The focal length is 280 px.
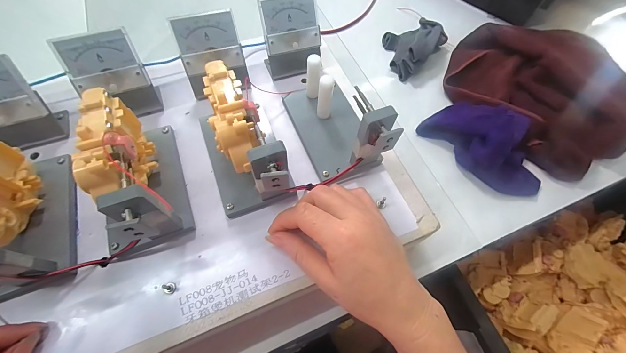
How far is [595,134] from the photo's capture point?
36.4 cm

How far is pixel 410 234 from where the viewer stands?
262 millimetres

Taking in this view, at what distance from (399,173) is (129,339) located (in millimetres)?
276

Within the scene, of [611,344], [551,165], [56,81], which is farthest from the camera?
[611,344]

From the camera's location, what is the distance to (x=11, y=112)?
10.21 inches

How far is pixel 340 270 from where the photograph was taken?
206mm

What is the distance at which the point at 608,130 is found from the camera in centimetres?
36.6

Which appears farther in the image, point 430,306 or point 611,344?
point 611,344

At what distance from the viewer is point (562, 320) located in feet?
1.531

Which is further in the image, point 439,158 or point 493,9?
point 493,9

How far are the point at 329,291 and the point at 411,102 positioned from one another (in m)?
0.325

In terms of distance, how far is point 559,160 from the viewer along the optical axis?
0.367m

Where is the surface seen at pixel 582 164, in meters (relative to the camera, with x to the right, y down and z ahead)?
(0.348, -0.015, 0.359)

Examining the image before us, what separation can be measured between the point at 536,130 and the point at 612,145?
0.088m

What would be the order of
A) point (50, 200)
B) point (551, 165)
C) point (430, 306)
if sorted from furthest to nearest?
point (551, 165)
point (50, 200)
point (430, 306)

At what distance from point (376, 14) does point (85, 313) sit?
23.42 inches

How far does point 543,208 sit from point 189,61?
1.506ft

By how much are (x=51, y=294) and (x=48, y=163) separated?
119mm

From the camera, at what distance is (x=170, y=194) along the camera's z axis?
10.39 inches

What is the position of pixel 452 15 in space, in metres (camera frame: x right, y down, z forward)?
(0.263, -0.304, 0.524)

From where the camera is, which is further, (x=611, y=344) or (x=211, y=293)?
(x=611, y=344)

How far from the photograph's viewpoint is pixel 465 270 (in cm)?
49.9

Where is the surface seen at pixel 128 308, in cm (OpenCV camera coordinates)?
(-14.9, 10.6, 22.4)
